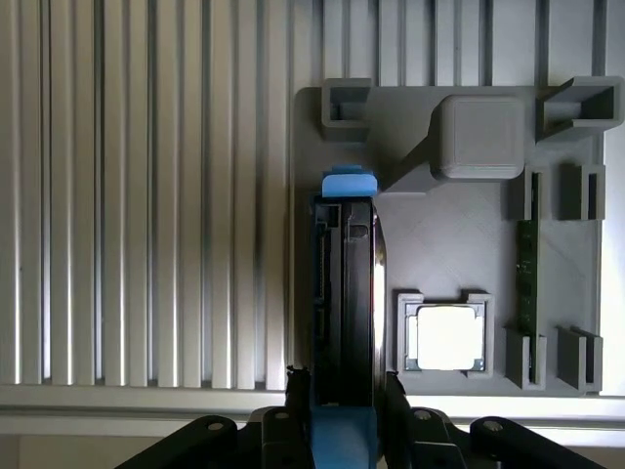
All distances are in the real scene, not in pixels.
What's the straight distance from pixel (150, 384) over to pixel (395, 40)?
12.1 inches
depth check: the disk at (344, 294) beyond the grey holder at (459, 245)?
no
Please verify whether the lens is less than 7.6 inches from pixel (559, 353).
no
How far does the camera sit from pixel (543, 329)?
9.5 inches
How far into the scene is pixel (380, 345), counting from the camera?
4.5 inches
